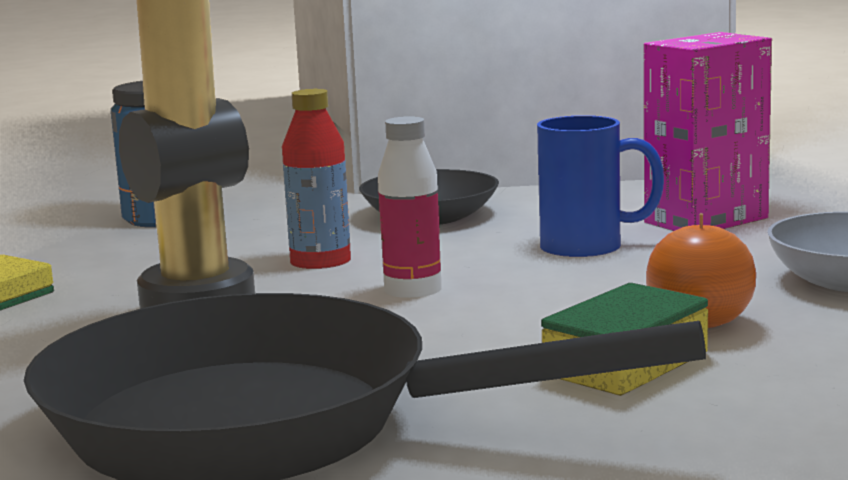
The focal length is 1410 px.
depth of the mug seen at (x=587, y=184)
Tell me briefly.
116.8 centimeters.

Could you work out the distance between the pan seen at (x=279, y=378) and point (x=673, y=217)? Tell me briefly.
Close to 46.0 centimeters.

Estimate the camera's range to the bottle seen at (x=409, y=212). Tell me briefly.
Roughly 107.9 centimeters from the viewpoint.

